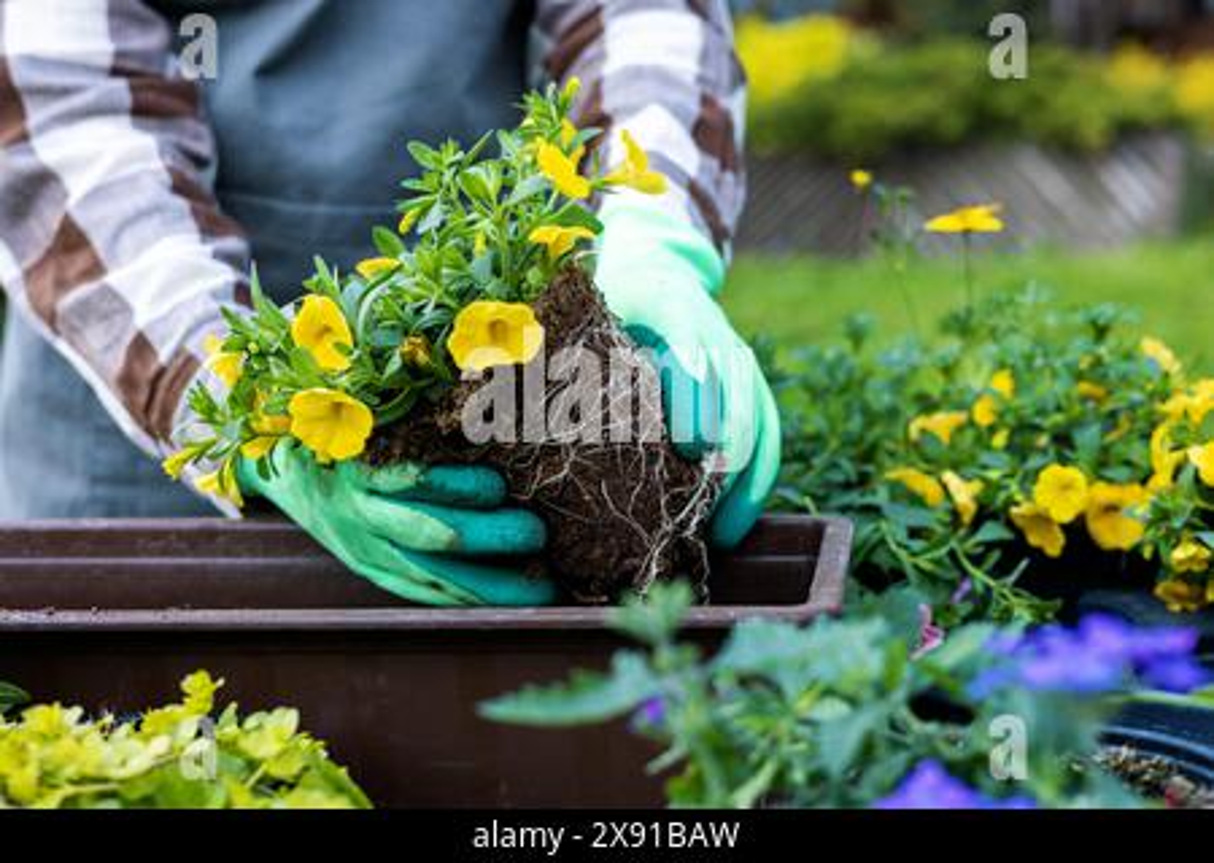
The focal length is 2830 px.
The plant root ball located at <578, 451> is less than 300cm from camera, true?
yes
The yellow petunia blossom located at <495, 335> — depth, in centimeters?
about 120.2cm
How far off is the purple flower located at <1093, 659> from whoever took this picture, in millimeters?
about 969mm
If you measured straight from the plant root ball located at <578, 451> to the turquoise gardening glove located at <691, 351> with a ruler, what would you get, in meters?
about 0.089m
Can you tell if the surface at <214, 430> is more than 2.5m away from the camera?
no
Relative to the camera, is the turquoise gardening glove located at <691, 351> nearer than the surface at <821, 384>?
yes
